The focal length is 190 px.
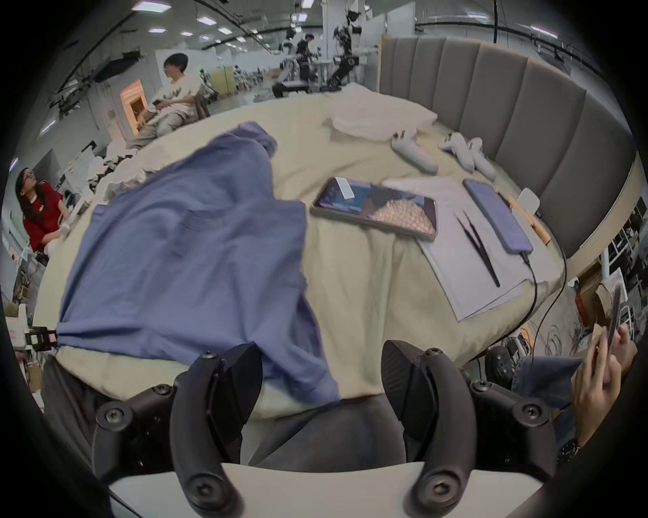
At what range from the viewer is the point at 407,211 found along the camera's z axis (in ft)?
0.70

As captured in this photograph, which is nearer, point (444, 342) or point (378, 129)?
point (444, 342)

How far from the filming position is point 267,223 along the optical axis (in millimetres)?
186

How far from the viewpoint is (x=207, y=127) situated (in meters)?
0.54

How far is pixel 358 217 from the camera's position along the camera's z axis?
212 mm

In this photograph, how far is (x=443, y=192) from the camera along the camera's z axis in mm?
251

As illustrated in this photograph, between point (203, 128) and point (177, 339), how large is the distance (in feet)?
2.66

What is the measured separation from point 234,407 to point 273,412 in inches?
2.59

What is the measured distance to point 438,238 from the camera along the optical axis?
20.0 cm

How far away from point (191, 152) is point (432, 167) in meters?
0.59

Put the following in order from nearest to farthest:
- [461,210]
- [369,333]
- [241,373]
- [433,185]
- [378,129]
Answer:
[241,373] → [369,333] → [461,210] → [433,185] → [378,129]

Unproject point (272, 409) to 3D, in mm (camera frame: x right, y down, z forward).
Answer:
(-39, 112, 111)

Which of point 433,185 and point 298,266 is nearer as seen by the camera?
point 298,266

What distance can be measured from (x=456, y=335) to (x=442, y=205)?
7.14 inches

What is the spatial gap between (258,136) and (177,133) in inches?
27.69

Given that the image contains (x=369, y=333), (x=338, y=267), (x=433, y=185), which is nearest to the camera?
(x=369, y=333)

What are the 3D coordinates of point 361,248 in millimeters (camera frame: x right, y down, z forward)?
(39, -11, 194)

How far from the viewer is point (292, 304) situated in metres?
0.14

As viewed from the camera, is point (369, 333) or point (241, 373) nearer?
point (241, 373)

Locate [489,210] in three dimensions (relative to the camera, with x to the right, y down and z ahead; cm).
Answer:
(26.1, -7.8, 22.4)

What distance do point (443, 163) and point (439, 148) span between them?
3.49 inches

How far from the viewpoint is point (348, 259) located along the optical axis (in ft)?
0.61

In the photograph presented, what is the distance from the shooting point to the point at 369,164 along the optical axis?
11.47 inches
